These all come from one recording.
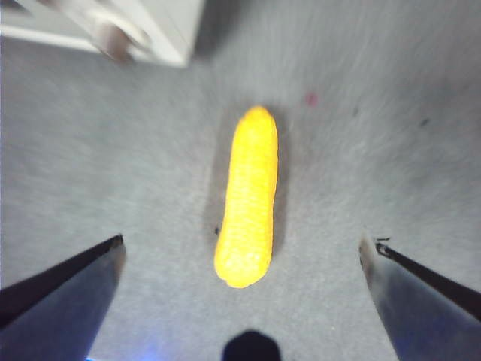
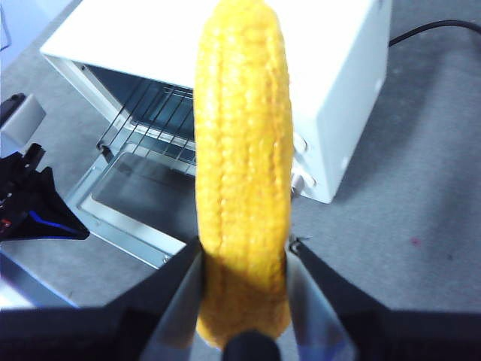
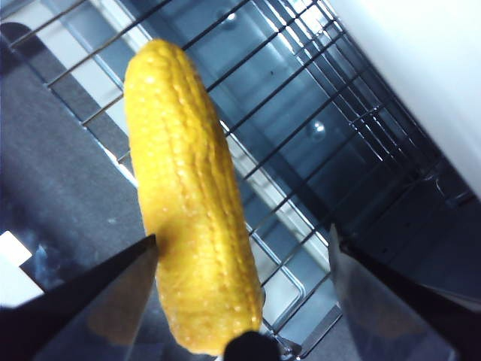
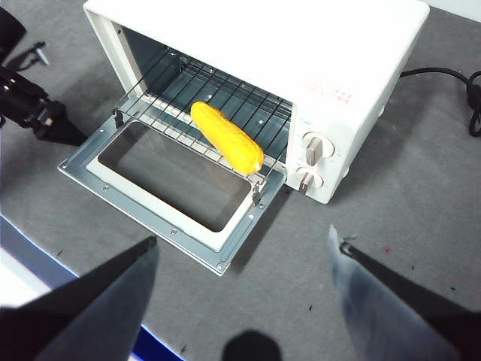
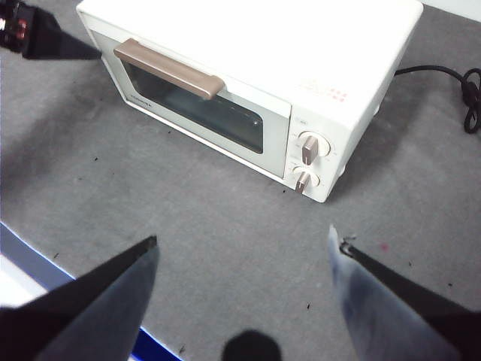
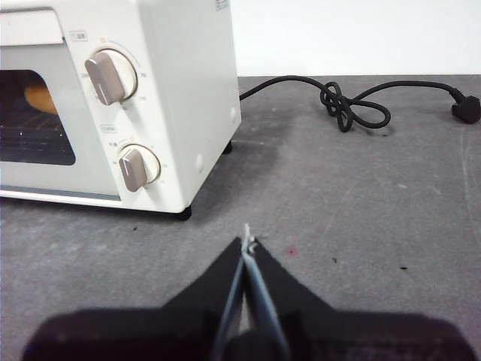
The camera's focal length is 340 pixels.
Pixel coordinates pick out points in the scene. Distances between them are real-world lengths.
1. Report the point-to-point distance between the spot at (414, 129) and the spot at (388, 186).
15.6 centimetres
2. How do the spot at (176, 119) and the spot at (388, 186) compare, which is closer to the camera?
The spot at (176, 119)
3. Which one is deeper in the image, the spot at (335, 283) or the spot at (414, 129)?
The spot at (414, 129)
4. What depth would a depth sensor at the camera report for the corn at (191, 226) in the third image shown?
11.7 centimetres
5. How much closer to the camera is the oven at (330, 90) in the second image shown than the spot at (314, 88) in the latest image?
37.6 centimetres
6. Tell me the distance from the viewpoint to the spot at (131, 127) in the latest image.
26.7 centimetres
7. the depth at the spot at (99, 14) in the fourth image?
40.0 centimetres
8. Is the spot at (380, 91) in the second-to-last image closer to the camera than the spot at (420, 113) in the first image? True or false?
False
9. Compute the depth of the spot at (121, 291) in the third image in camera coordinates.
8.3 centimetres
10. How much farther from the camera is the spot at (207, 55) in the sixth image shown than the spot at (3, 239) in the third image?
12.1 centimetres
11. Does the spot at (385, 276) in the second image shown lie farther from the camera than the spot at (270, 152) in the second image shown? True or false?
True
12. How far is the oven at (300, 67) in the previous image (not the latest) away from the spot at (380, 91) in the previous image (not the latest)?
9.6 centimetres
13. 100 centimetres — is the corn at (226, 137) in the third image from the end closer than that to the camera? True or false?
True
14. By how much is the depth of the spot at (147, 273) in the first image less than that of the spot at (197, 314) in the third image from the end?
14.5 centimetres
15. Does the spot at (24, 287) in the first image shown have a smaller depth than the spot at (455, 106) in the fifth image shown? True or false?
True
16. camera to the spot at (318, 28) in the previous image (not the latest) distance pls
37.3 centimetres
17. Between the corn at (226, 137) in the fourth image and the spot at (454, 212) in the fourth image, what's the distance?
34.2 centimetres
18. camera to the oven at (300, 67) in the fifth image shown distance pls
34.6 centimetres
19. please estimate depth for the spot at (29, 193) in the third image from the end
52.3 centimetres
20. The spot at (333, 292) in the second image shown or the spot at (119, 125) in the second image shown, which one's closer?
The spot at (333, 292) in the second image shown
